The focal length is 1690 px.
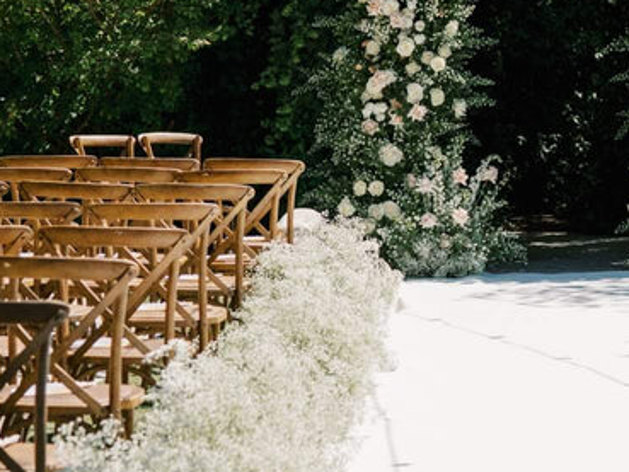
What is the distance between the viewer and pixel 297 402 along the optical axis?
647cm

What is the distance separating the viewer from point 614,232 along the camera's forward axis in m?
16.8

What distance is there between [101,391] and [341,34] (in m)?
7.97

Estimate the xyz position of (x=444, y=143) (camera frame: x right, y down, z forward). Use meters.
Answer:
(1.06, -0.75, 13.82)

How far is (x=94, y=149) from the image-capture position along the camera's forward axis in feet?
50.4

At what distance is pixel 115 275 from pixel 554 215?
13.5 m

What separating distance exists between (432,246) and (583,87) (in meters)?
4.63

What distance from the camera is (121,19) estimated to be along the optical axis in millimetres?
14670

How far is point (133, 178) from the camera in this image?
9.67m

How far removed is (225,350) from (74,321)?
1.99ft

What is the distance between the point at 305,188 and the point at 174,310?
725cm

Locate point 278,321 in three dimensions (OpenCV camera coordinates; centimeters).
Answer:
(-16, 38, 766)

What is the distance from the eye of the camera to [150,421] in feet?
18.7

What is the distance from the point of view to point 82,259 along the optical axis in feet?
17.8

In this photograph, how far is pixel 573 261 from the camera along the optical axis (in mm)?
14315

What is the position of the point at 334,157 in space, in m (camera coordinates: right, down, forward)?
(0.16, -0.62, 13.51)

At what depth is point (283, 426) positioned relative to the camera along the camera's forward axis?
20.4 ft

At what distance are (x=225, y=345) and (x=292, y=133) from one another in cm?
781
